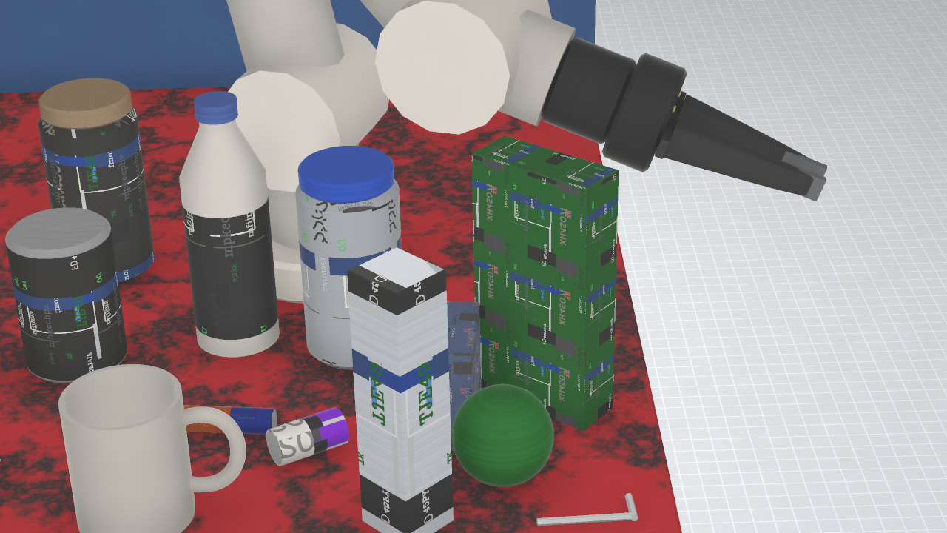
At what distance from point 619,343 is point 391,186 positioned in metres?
0.21

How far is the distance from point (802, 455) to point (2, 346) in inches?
56.87

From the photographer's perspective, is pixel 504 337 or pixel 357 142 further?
pixel 357 142

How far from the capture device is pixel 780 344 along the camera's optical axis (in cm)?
271.9

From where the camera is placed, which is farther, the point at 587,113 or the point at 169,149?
the point at 169,149

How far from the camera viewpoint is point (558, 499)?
43.39 inches

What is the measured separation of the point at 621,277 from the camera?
1.36 metres

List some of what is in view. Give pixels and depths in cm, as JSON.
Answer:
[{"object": "jar", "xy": [341, 237], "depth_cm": 118.7}, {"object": "box", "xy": [546, 275], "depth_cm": 113.3}]

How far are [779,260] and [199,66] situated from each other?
1.50 meters

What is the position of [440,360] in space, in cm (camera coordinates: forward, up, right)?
(102.1, -5.7, -2.0)

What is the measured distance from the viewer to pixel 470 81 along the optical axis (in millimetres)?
1182

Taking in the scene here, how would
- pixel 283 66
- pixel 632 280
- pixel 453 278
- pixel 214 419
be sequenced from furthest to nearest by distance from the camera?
pixel 632 280 → pixel 453 278 → pixel 283 66 → pixel 214 419

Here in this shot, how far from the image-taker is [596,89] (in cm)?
119.1

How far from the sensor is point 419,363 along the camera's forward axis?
3.303ft

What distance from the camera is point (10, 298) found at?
1349mm

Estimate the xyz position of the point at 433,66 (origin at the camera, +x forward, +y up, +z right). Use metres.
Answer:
(1.185, 0.139, -0.028)

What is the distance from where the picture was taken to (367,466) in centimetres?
105.8
